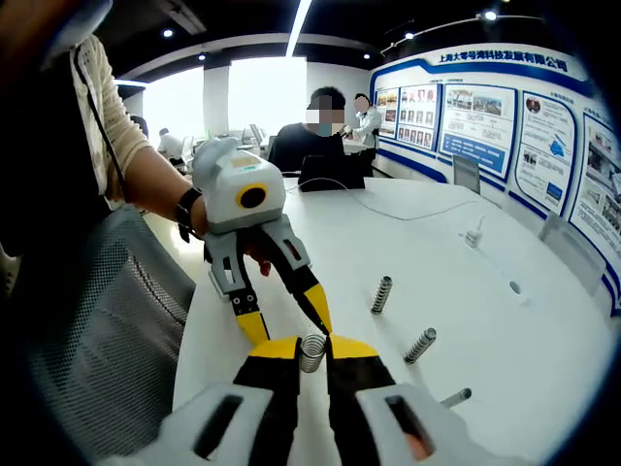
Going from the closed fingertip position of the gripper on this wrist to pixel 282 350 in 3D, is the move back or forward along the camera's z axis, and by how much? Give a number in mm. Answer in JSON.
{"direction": "back", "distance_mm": 42}

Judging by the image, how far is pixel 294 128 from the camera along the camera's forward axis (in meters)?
1.07

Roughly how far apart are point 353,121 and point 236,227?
475.2cm

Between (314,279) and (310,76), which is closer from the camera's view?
(314,279)

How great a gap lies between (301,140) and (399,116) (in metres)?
2.95

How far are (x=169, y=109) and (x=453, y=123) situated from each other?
16.841 feet

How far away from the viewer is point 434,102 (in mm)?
2050

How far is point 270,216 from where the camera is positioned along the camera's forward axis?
200 mm

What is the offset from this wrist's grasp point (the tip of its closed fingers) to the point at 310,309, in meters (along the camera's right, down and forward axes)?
(-0.008, 0.000, 0.053)

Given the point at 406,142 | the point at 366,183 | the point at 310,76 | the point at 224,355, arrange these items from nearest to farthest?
the point at 224,355 < the point at 366,183 < the point at 406,142 < the point at 310,76

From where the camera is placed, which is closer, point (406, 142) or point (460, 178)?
point (460, 178)

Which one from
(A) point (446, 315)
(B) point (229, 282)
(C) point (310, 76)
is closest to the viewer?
(B) point (229, 282)

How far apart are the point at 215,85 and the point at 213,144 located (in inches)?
184.60

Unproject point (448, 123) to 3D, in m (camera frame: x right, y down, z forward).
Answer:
(1.757, -1.532, 1.939)

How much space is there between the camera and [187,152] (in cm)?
282.1

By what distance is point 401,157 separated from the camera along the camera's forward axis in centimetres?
317.5

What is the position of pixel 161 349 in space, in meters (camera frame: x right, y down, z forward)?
(-0.206, 0.147, 0.189)

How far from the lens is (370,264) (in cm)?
33.7

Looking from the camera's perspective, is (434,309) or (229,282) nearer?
(229,282)

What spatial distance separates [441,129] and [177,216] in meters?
3.06

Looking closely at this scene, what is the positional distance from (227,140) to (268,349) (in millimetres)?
172

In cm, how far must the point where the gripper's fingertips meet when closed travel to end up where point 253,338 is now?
5.9

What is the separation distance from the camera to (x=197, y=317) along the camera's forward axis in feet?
0.74

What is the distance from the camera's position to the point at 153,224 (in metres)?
1.95

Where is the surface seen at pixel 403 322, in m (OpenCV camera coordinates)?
(0.116, 0.107, 0.236)

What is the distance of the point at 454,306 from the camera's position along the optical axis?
0.827 ft

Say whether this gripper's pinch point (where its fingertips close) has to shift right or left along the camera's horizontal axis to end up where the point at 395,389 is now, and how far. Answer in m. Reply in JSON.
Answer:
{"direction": "right", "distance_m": 0.023}
